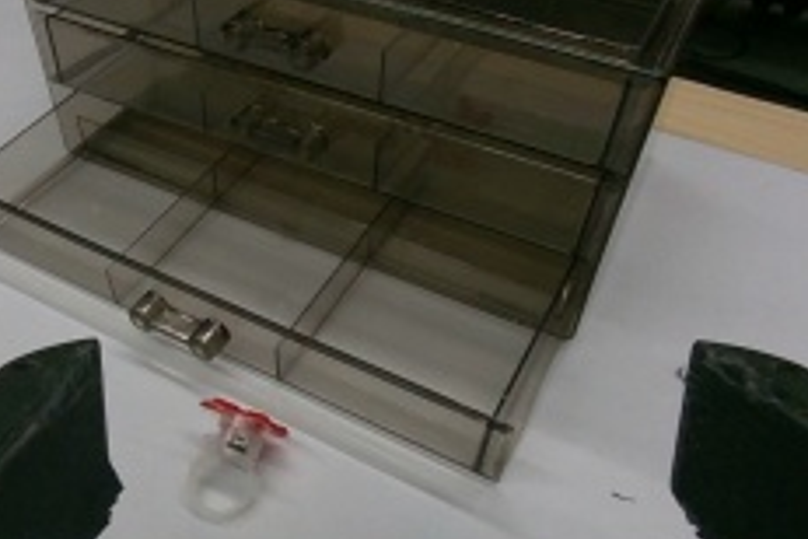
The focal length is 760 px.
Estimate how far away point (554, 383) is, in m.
0.26
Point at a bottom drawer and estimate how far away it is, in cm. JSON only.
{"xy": [292, 271], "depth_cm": 29.4}
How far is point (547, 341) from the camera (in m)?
0.27
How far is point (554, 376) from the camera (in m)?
0.26
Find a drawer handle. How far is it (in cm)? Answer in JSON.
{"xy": [197, 334], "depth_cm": 25.0}
